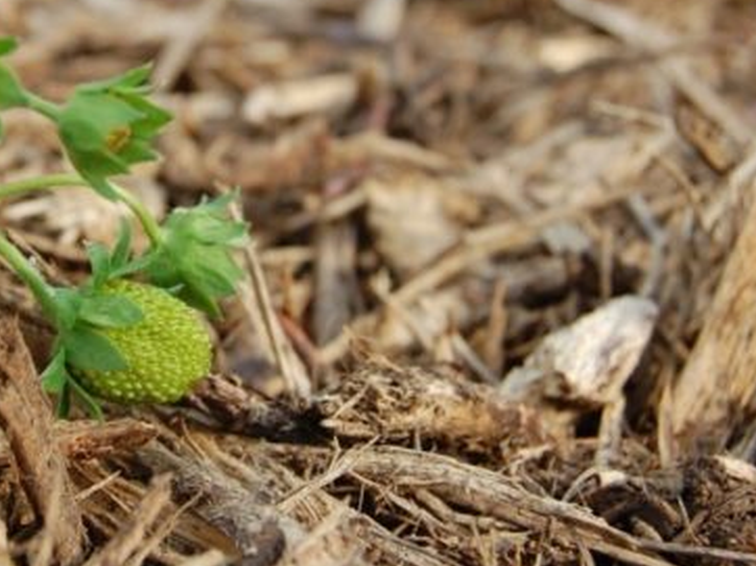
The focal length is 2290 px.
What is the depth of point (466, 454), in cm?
33.6
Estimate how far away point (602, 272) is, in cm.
40.2
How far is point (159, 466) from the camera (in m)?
0.316
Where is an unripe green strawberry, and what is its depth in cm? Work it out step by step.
Position in the image: (153, 349)
Opposite edges: (117, 402), (182, 303)
Size in pixels = √((182 − 117)² + (402 − 303)²) = 118 px
True size ≈ 1.6 cm
Depth = focal length × true size / size in pixels = 2290 × 1.6 / 118 = 31.1 cm
